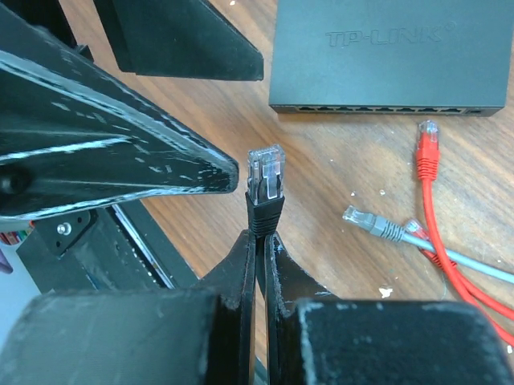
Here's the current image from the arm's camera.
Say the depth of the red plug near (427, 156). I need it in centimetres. 21.9
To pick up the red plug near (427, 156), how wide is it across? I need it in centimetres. 1.4
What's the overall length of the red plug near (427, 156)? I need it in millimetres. 43
